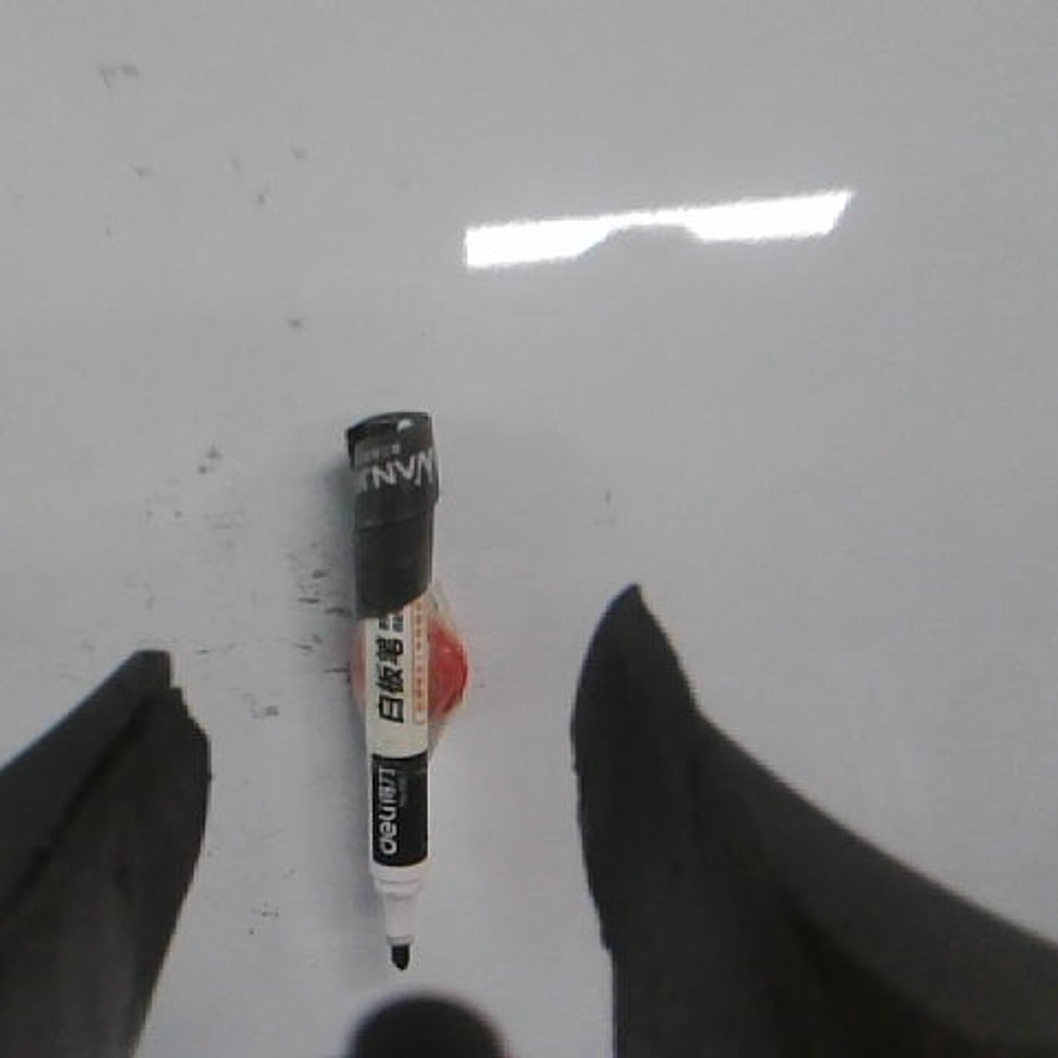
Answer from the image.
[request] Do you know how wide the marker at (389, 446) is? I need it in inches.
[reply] 0.7in
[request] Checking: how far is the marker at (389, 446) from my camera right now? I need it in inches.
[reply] 10.5in
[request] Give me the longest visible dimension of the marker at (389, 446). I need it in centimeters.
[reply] 14.9cm
